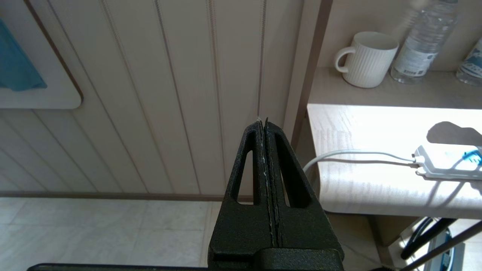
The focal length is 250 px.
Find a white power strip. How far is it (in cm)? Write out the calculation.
Position in the image: (447, 161)
Edges: (447, 178), (449, 144)
Apparent span = sqrt((449 - 447)^2 + (178 - 144)^2) = 34 px
Real span: about 5.4 cm
Distance from the camera = focal length * real span / apparent span = 250 * 5.4 / 34 = 39.7 cm
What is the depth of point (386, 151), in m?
0.40
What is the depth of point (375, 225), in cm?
100.6
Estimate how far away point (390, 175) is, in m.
0.38
